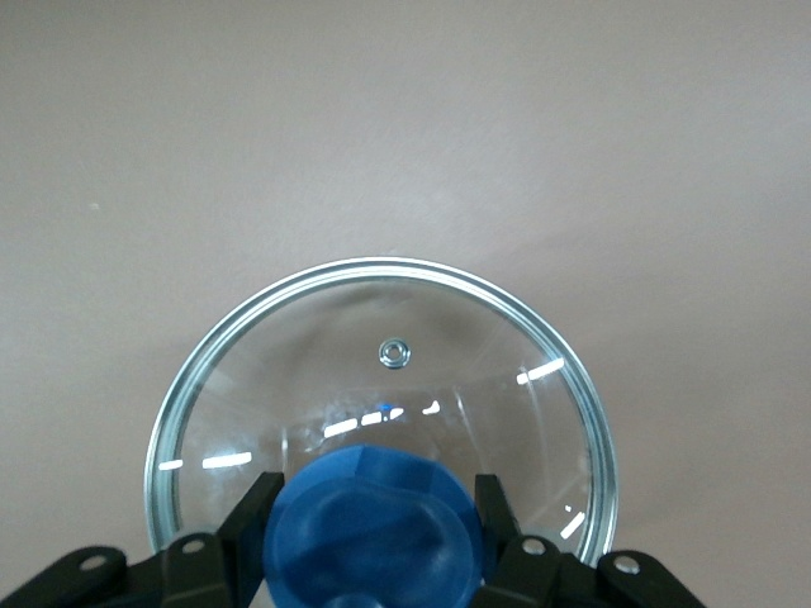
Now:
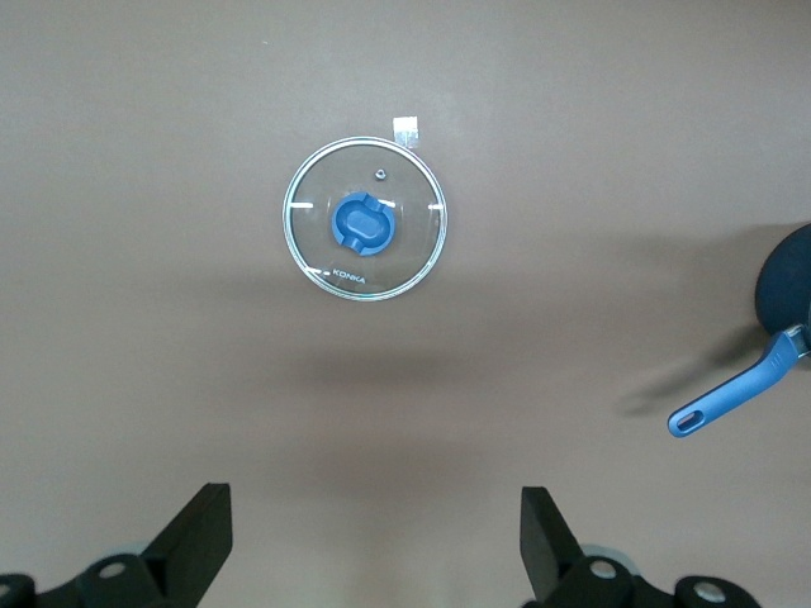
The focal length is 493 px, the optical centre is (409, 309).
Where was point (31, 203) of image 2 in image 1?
out of view
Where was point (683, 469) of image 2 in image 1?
out of view
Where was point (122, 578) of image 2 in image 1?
on the gripper
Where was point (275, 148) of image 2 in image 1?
[162, 377]
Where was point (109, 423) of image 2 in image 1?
out of view
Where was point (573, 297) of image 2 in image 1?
[779, 475]
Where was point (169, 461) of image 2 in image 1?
out of view
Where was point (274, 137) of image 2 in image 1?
[154, 358]
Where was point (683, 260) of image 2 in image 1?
out of view
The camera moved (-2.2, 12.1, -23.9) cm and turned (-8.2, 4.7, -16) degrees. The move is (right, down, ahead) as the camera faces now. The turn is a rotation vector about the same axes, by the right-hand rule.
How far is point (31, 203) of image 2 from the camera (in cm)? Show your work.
Same point in image 1: out of view, so can't triangulate
Depth by eye ≈ 49.7 cm
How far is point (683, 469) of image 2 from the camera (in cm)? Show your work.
Same point in image 1: out of view, so can't triangulate
Depth by eye ≈ 61.6 cm
